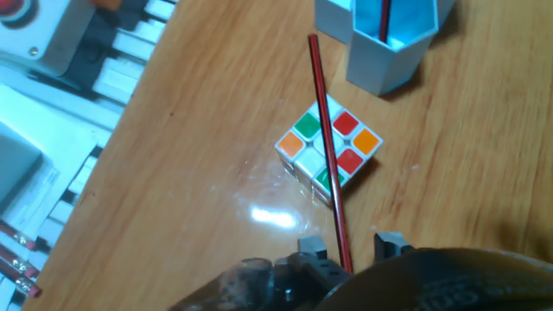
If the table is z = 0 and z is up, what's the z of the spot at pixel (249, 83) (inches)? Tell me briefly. It's 0.0 inches up.
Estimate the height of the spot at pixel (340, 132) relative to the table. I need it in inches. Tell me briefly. It's 2.2 inches up.
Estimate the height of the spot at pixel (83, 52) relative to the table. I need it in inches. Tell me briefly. Its height is 1.1 inches.
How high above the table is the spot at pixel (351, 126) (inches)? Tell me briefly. Its height is 2.2 inches.
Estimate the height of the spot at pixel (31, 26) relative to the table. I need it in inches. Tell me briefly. Its height is 2.7 inches.
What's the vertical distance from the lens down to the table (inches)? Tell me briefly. It's 12.7 inches up.
